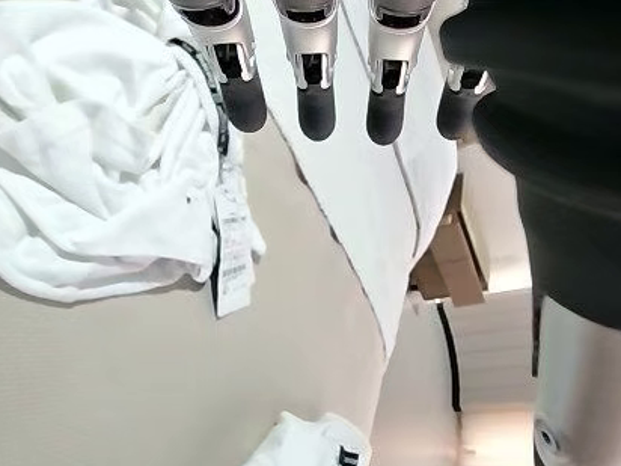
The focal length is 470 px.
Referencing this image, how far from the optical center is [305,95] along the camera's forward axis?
0.507 feet

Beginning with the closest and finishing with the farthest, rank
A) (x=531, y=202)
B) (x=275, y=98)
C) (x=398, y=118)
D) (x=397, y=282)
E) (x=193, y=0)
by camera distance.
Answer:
(x=531, y=202) → (x=193, y=0) → (x=398, y=118) → (x=275, y=98) → (x=397, y=282)

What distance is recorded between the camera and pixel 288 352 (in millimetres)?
455

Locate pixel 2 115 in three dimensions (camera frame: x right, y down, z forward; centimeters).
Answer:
(-16.1, -6.2, 26.0)

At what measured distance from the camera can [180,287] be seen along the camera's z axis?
1.171ft

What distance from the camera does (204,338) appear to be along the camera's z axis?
368mm

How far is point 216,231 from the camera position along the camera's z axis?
14.66 inches

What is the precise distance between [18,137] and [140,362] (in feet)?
0.51

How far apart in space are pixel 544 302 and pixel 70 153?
0.28 metres

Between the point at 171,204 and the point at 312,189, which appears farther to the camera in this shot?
the point at 312,189

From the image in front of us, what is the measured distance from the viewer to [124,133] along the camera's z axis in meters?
0.30

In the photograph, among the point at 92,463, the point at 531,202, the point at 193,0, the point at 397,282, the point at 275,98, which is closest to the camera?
the point at 531,202

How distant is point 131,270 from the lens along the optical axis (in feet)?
1.03

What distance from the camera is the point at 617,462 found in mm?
66

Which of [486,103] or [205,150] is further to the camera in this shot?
[205,150]

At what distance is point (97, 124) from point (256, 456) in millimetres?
264

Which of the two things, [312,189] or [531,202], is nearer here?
[531,202]

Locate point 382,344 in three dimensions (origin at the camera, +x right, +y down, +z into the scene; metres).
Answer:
(0.103, 0.157, 0.660)

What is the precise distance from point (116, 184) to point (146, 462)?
178 mm

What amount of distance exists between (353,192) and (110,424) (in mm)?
454

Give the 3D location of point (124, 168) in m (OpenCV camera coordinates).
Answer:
(-0.115, -0.041, 0.304)

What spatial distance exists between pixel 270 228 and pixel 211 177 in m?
0.12

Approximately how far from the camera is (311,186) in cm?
55.9
